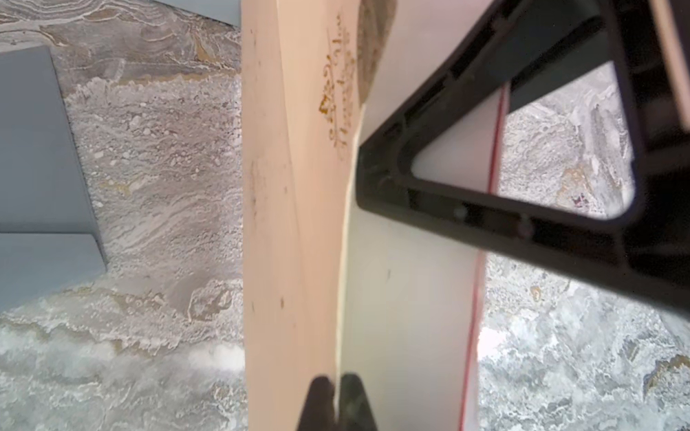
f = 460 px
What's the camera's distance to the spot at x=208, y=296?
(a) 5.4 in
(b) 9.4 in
(b) 9.4 in
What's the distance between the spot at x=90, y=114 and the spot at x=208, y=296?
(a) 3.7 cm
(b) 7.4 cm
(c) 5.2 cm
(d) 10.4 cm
(d) 10.4 cm
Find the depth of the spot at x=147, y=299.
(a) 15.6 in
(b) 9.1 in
(b) 9.1 in
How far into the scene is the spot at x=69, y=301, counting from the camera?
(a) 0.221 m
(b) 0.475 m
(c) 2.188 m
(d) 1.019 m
(a) 0.221 m
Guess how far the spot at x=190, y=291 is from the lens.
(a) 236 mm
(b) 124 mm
(a) 236 mm
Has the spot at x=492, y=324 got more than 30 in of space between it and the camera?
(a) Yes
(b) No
(b) No
